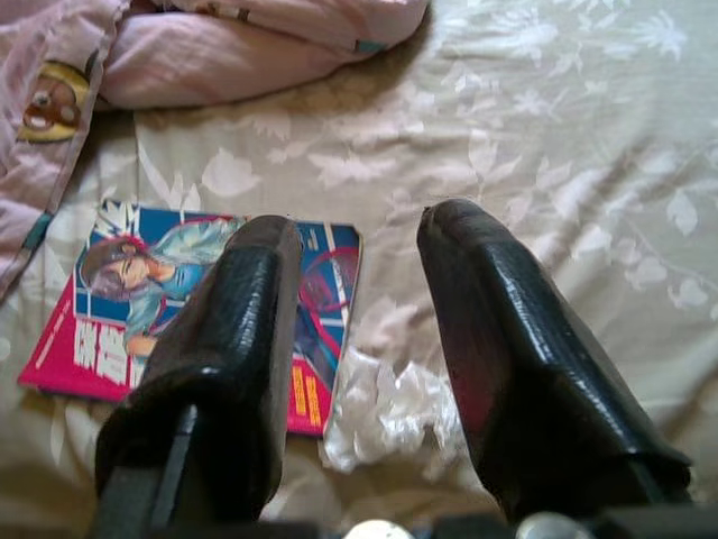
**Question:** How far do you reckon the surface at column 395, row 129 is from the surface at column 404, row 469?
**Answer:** Approx. 28.2 cm

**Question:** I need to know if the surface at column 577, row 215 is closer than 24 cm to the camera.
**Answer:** No

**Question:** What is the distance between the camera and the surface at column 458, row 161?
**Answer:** Approx. 39.0 cm

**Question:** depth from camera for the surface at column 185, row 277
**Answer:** Approx. 33.7 cm

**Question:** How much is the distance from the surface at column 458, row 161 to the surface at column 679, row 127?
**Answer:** Approx. 19.8 cm

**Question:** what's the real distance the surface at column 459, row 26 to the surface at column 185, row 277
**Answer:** Approx. 37.7 cm

